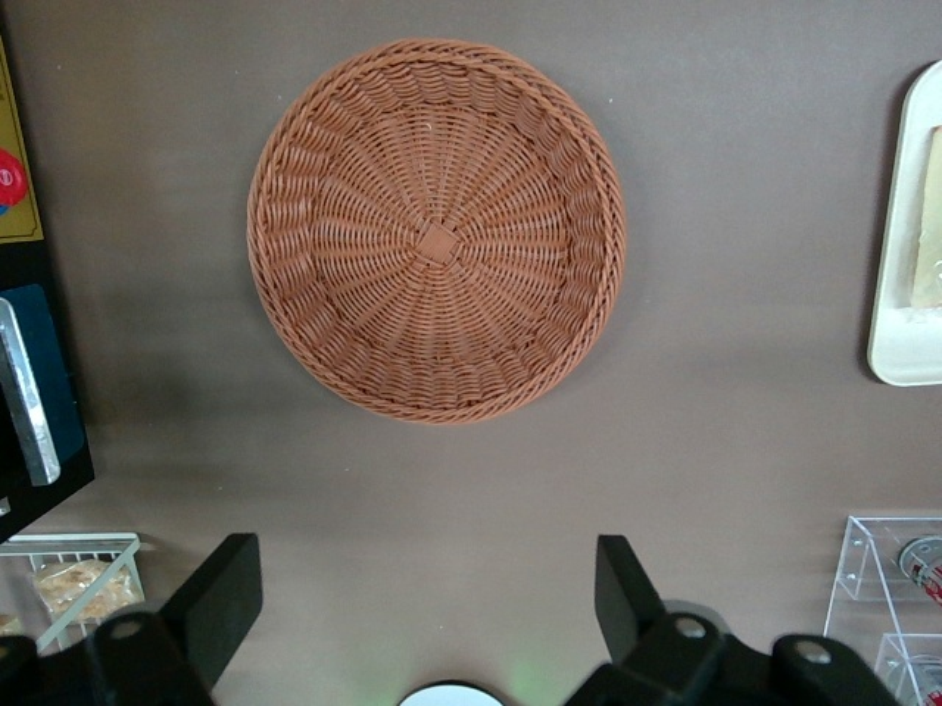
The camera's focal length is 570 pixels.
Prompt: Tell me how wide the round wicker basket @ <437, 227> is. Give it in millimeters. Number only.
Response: 289

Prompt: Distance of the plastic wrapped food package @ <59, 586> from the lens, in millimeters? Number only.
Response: 584

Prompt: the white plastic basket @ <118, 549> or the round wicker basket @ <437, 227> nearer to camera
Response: round wicker basket

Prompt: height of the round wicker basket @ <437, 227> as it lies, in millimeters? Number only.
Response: 58

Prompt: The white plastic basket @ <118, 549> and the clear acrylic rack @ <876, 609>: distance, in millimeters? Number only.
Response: 787

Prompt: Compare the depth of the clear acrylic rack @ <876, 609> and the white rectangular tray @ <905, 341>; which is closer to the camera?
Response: white rectangular tray

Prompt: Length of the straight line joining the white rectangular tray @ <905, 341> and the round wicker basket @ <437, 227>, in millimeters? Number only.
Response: 418

